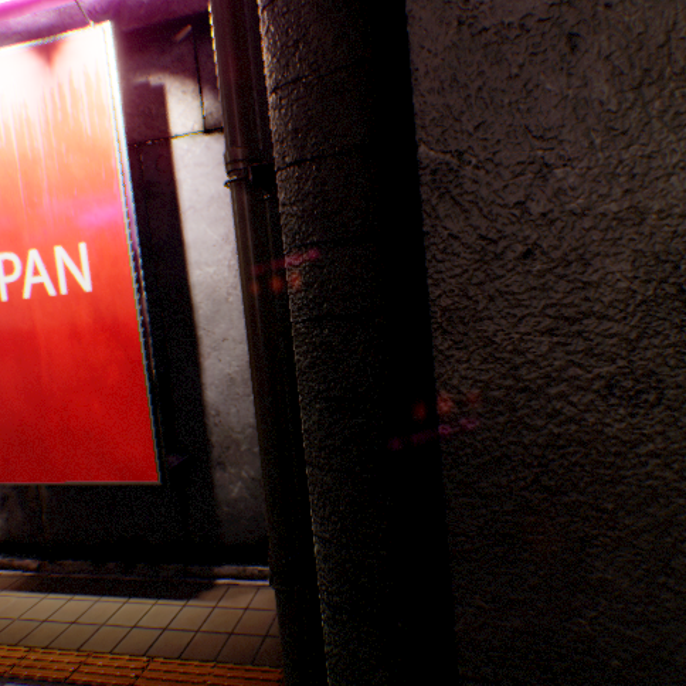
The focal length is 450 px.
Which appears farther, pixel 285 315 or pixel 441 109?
pixel 285 315

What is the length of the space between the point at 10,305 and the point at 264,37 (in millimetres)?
4022

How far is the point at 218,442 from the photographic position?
16.9 ft

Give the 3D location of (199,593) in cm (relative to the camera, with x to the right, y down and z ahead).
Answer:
(-154, 268, 493)

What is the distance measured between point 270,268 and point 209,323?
249cm

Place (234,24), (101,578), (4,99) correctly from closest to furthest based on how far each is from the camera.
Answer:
(234,24), (4,99), (101,578)

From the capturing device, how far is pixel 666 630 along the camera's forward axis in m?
1.76

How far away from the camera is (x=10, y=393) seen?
484cm

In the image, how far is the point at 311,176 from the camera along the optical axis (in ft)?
7.40

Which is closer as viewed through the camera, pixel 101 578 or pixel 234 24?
pixel 234 24

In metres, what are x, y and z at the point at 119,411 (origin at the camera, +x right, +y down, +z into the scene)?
(-2.23, 0.68, 4.58)

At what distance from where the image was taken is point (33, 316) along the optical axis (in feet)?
15.3

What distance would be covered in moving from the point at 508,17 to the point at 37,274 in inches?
187

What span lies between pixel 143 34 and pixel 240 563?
18.9ft

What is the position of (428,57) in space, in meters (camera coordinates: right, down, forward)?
(0.33, -1.09, 1.70)

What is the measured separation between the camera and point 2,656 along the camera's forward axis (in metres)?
4.27

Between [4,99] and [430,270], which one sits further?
[4,99]

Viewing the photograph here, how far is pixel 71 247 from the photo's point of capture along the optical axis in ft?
14.7

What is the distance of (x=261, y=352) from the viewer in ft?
9.04

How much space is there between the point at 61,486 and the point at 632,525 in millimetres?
6112

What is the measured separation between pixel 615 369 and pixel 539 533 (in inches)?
28.2

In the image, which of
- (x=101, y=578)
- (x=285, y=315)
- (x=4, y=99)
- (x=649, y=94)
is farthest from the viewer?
(x=101, y=578)

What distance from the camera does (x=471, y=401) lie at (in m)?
1.81
